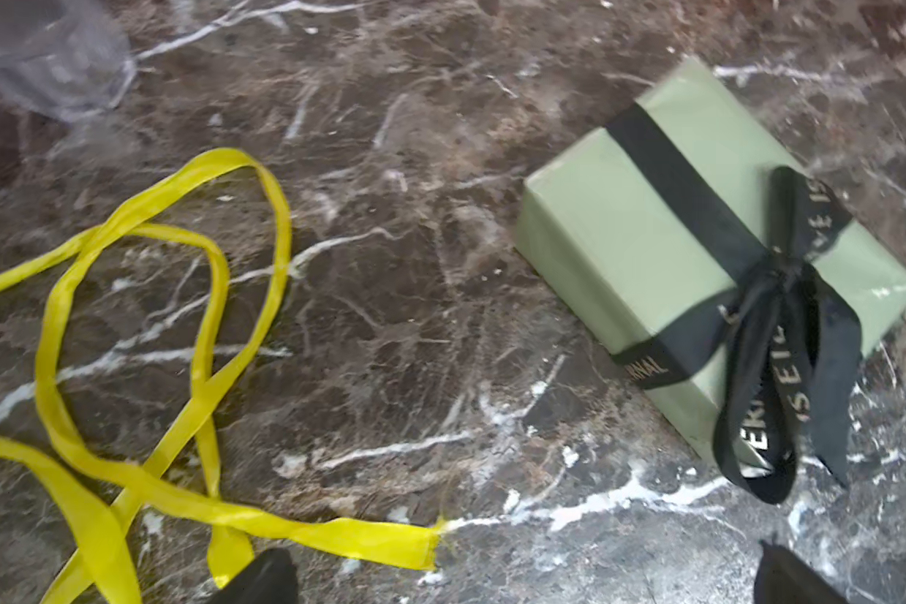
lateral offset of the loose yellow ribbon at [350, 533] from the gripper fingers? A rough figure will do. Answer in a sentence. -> The off-center distance of the loose yellow ribbon at [350, 533] from the gripper centerline is 9 cm left.
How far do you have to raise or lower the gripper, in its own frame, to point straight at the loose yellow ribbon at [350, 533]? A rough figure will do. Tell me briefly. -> You'd move 13 cm down.
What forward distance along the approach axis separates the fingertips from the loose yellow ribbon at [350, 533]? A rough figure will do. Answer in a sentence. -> The forward distance from the fingertips along the gripper's pointing direction to the loose yellow ribbon at [350, 533] is 11 cm.
